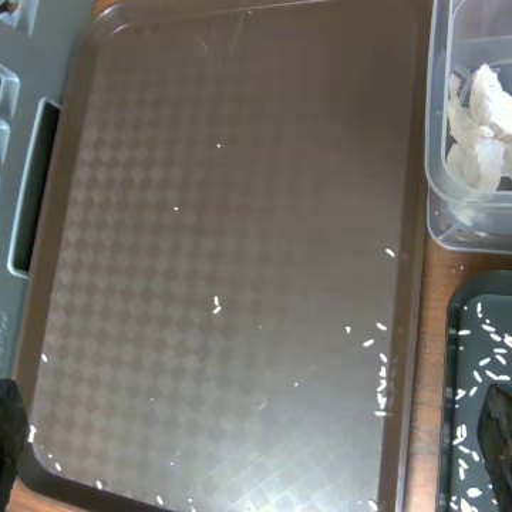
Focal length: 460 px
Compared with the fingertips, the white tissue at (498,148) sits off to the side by 14.3 cm right.
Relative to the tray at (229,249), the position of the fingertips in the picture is lower.
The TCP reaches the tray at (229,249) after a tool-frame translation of 1.4 cm left, 6.5 cm down and 23.4 cm forward.
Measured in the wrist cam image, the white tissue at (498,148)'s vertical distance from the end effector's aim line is 1.7 cm up.
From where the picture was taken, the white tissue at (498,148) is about 26.2 cm away.
